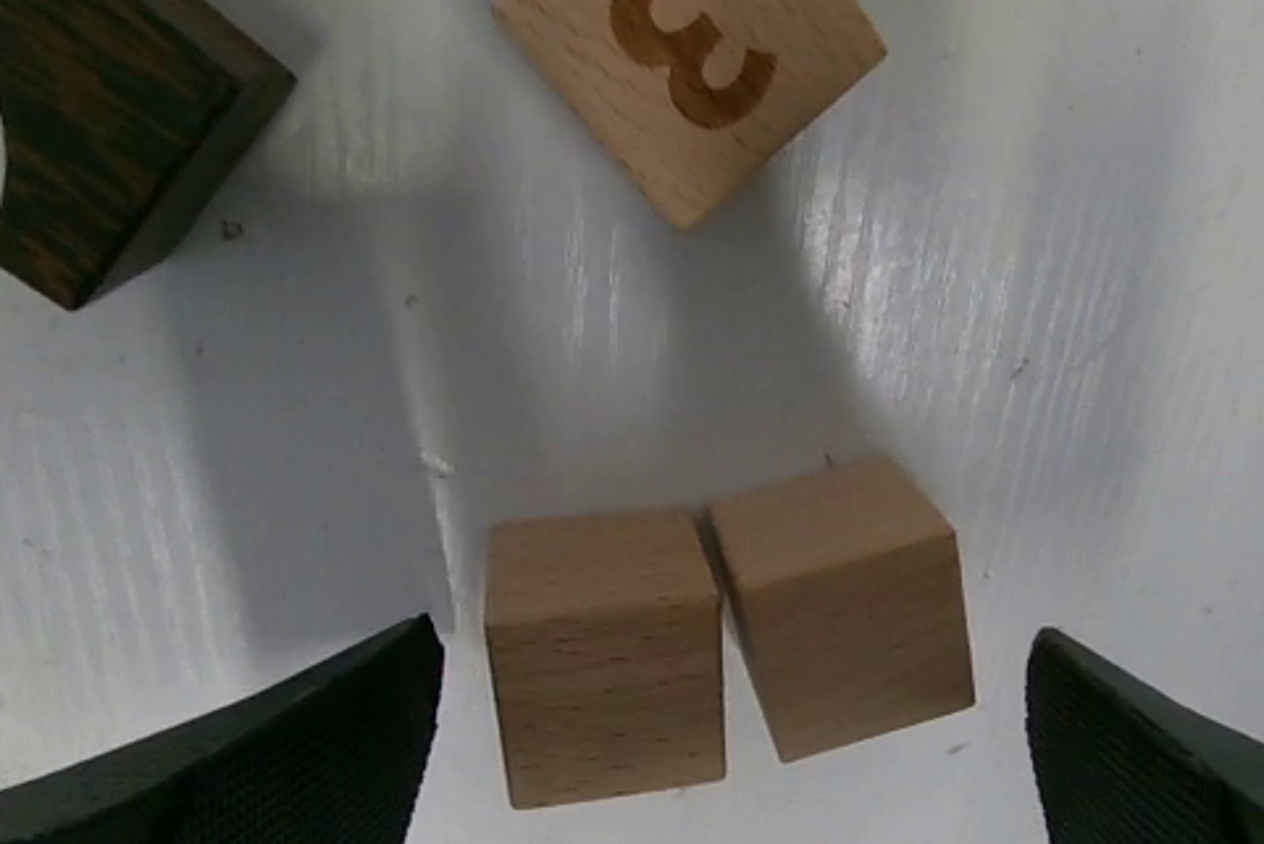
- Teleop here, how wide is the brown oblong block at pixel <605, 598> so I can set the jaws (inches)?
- about 1.1 inches
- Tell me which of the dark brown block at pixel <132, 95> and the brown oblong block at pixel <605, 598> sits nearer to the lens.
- the dark brown block
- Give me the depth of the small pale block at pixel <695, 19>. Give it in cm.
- about 10.3 centimetres
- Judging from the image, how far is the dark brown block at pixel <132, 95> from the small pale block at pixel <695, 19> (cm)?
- about 5.4 centimetres
